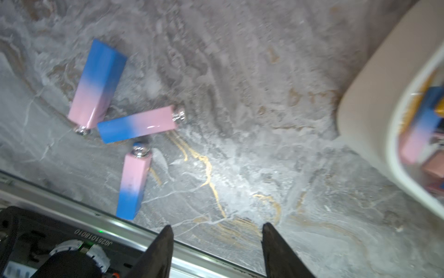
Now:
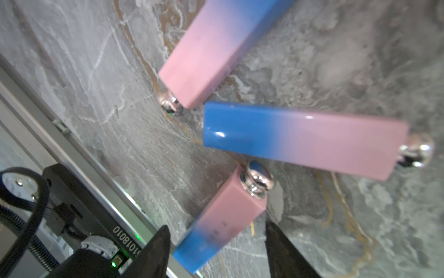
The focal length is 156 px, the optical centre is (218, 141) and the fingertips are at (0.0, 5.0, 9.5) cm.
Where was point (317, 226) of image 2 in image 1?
[183, 162]
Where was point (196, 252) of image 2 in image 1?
[127, 204]
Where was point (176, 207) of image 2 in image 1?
[112, 191]
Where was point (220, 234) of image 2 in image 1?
[132, 184]
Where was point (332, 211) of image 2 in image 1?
[185, 152]
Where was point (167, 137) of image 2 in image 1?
[89, 150]
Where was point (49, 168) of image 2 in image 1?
[3, 212]
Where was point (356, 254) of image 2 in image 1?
[204, 167]
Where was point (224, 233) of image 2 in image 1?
[134, 183]
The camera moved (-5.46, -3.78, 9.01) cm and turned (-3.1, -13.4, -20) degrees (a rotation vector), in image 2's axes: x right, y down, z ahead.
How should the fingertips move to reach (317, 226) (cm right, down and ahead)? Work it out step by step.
In image 1: (183, 162)
Lens distortion: small
With the camera's turn undone = (183, 162) rotated by (3.1, 13.4, 20) degrees = (216, 147)
Parallax in x = 216 - 317 = -101 px
Pixels from centre = 216 - 218 = -2 px
Depth = (focal length * move right - pixels from centre * move ahead) / parallax = (156 * (-5.46) - (-2) * 9.01) / (-101) = (-851.76 - (-18.02)) / (-101) = -833.74 / (-101) = 8.3 cm
Right of the camera ≈ 5.3 cm
Down from the camera ≈ 4.2 cm
From the fingertips = (right, down, depth) - fingertips = (5.3, 4.2, 8.3) - (0.0, 5.0, 9.5) = (5.3, -0.8, -1.2) cm
If I closed now, would that point be between the fingertips? no
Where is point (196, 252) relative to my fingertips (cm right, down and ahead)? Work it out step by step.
In image 1: (127, 204)
Lens distortion: small
With the camera's turn undone = (127, 204) rotated by (3.1, 13.4, 20) degrees = (159, 164)
Parallax in y = 164 - 252 = -88 px
Pixels from centre = 164 - 141 = 23 px
Depth = (focal length * move down - pixels from centre * move ahead) / parallax = (156 * (-3.78) - 23 * 9.01) / (-88) = (-589.68 - 207.23) / (-88) = -796.91 / (-88) = 9.1 cm
Right of the camera ≈ -1.2 cm
Down from the camera ≈ 6.0 cm
From the fingertips = (right, down, depth) - fingertips = (-1.2, 6.0, 9.1) - (0.0, 5.0, 9.5) = (-1.2, 1.0, -0.4) cm
If I closed now, would that point be between the fingertips? yes
